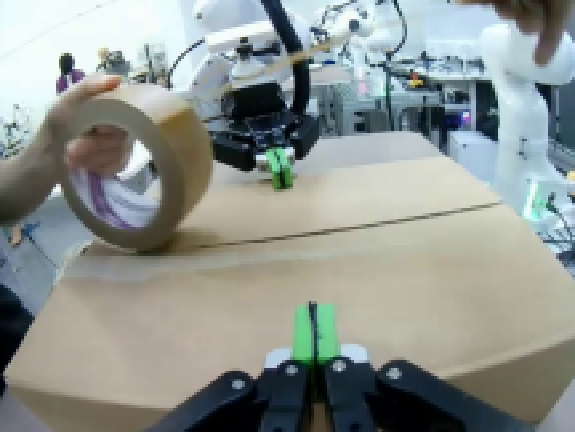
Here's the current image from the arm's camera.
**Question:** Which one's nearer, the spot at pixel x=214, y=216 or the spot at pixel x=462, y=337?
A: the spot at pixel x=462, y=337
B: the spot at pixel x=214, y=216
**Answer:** A

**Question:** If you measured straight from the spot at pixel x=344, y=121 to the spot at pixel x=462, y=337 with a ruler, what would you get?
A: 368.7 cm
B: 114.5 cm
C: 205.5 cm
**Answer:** C

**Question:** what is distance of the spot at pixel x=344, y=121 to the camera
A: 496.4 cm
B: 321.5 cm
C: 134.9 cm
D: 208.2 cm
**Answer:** D

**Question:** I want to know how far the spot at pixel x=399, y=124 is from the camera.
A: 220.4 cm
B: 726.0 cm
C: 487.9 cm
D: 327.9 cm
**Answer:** A

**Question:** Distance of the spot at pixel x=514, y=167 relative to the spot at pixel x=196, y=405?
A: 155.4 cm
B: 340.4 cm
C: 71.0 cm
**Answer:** C

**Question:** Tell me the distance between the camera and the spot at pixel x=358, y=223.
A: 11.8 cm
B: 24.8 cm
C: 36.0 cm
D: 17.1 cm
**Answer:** B

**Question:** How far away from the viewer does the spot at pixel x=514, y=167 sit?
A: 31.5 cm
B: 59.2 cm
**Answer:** B

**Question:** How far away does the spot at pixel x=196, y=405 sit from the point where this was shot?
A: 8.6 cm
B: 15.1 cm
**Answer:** A

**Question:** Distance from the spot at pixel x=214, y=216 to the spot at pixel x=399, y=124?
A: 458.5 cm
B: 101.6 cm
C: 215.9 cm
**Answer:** C

